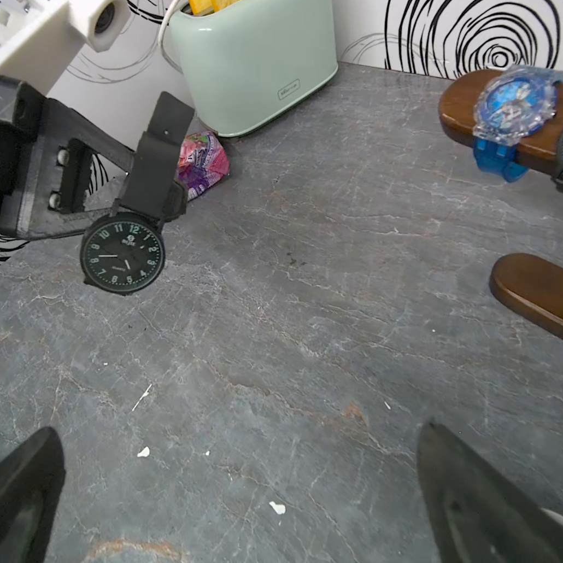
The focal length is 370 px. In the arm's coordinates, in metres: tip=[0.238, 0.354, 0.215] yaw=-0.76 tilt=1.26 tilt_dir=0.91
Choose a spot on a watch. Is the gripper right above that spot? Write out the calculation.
Watch: pixel (517, 97)
Where the gripper would land: (342, 552)
Offset right in the picture: about 0.150 m
Offset up in the picture: about 0.169 m
Picture right, in the arm's axes = (cos(yaw), sin(yaw)) = (cos(-0.76), sin(-0.76)) = (0.725, -0.689)
Picture up, in the arm's axes = (-sin(yaw), cos(yaw)) = (0.689, 0.725)
Move = offset right * picture right + offset up * picture up = 0.150 * (0.725, -0.689) + 0.169 * (0.689, 0.725) = (0.225, 0.019) m
Target = tip + move = (0.238, 0.354) + (0.225, 0.019) = (0.463, 0.373) m
Distance to move = sqrt(0.225^2 + 0.019^2) = 0.226 m
Lined up (within 0.02 m)? 0.226 >= 0.02, so no
